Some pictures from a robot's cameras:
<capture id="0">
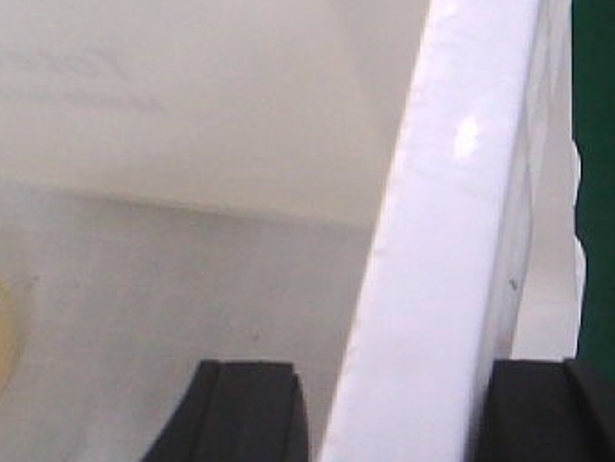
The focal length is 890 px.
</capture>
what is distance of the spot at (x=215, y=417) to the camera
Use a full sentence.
The image puts the spot at (x=215, y=417) at a depth of 93 mm.
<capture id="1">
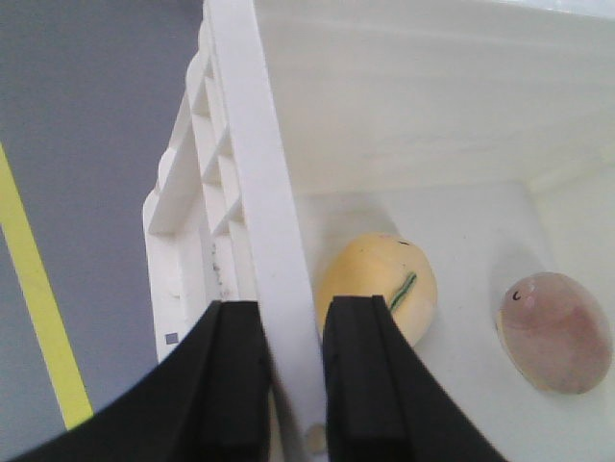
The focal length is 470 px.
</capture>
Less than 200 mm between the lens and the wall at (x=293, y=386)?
yep
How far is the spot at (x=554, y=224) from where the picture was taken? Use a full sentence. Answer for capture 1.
The spot at (x=554, y=224) lies at roughly 454 mm from the camera.
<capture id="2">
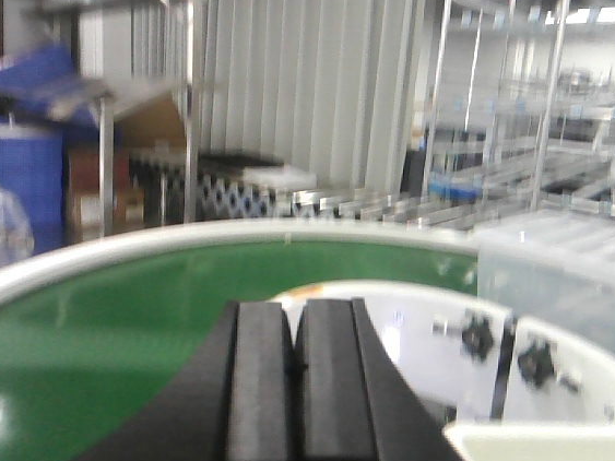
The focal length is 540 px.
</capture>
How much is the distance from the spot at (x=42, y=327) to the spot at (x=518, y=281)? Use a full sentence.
Taking depth into account, the spot at (x=42, y=327) and the spot at (x=518, y=281) are 917 mm apart.
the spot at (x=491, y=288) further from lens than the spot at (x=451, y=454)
yep
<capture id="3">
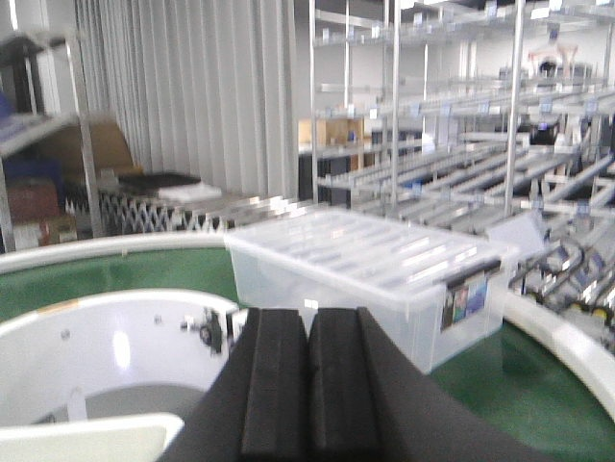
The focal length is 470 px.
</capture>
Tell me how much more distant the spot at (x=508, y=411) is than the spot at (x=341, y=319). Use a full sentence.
Behind the spot at (x=341, y=319), at a greater camera distance, sits the spot at (x=508, y=411), by 627 mm.
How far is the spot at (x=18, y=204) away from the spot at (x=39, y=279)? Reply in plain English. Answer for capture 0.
Straight-line distance, the spot at (x=18, y=204) to the spot at (x=39, y=279): 34 mm.
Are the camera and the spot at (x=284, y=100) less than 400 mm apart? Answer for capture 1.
yep
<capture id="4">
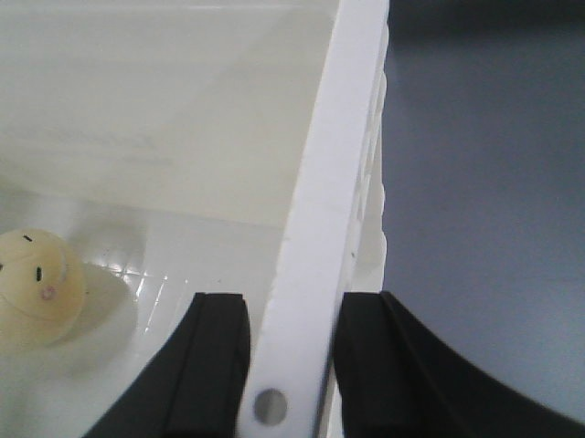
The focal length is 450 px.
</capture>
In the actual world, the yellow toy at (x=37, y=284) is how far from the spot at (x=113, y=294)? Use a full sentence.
The Euclidean distance from the yellow toy at (x=37, y=284) to the spot at (x=113, y=294) measures 73 mm.
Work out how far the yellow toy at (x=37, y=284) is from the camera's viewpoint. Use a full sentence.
Seen from the camera, the yellow toy at (x=37, y=284) lies at a depth of 287 mm.
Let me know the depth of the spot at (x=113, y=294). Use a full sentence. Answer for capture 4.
Measured from the camera, the spot at (x=113, y=294) is 354 mm away.
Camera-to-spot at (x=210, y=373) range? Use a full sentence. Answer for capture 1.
The camera is separated from the spot at (x=210, y=373) by 83 mm.
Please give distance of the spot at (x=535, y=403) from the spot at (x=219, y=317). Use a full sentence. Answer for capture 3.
The estimated distance from the spot at (x=219, y=317) to the spot at (x=535, y=403) is 535 mm.
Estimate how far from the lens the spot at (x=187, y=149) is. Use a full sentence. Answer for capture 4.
The camera's distance to the spot at (x=187, y=149) comes out to 282 mm.
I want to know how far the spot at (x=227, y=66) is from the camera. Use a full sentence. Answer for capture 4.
The range from the camera to the spot at (x=227, y=66) is 185 mm.
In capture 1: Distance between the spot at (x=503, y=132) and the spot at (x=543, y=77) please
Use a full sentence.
The Euclidean distance from the spot at (x=503, y=132) to the spot at (x=543, y=77) measures 82 mm.
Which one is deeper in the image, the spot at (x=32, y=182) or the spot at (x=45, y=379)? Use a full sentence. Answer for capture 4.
Between the spot at (x=32, y=182) and the spot at (x=45, y=379), the one that lies farther from the camera is the spot at (x=32, y=182).
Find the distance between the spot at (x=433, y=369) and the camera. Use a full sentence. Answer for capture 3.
The range from the camera to the spot at (x=433, y=369) is 861 mm.
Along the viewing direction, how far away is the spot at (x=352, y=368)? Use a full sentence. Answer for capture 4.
In camera coordinates, the spot at (x=352, y=368) has a depth of 88 mm.
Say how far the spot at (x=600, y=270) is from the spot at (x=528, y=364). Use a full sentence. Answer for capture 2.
The spot at (x=600, y=270) and the spot at (x=528, y=364) are 245 mm apart.
